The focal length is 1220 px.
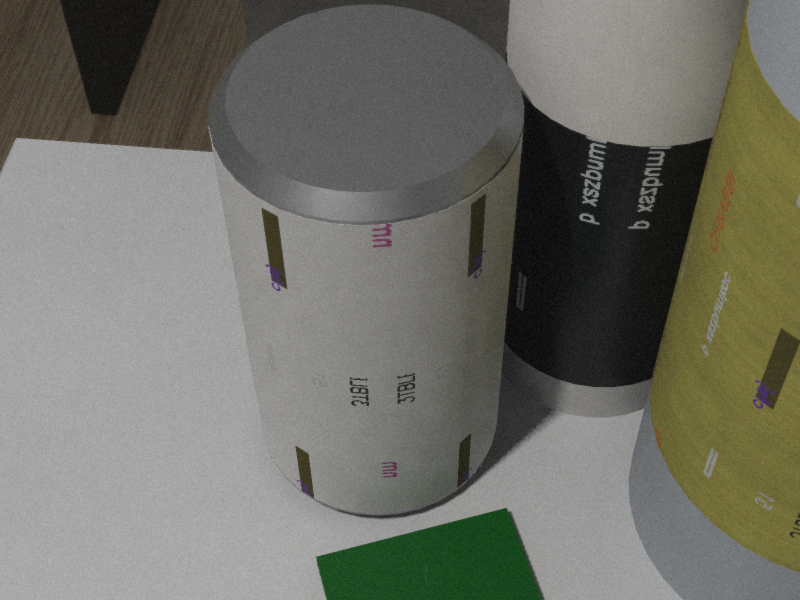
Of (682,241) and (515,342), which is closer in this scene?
(682,241)

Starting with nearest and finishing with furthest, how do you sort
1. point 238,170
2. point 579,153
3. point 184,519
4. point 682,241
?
point 238,170, point 579,153, point 682,241, point 184,519

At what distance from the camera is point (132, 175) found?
16.16 inches

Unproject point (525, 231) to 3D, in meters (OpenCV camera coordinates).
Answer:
(0.031, -0.017, 0.305)

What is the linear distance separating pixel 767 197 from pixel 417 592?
0.478 ft

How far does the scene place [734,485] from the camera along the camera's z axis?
0.27m

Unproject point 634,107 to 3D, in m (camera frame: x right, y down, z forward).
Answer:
(0.049, -0.041, 0.257)

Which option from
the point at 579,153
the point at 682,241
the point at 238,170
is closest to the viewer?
the point at 238,170

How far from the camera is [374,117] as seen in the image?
0.25m

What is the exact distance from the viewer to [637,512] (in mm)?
321

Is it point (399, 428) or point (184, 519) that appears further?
point (184, 519)

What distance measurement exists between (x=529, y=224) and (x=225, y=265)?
0.396 ft

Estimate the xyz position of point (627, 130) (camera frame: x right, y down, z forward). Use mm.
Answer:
(49, -36, 263)

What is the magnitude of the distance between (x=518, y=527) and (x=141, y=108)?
1557mm

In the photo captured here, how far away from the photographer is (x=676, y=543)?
30.0 cm

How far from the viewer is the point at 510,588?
0.31 metres

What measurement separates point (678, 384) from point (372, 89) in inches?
3.70

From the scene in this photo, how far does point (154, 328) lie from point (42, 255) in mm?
49

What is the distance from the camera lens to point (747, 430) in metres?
0.25

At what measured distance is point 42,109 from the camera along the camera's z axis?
1.79m

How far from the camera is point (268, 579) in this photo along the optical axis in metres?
0.32

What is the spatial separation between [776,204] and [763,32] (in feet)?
0.10
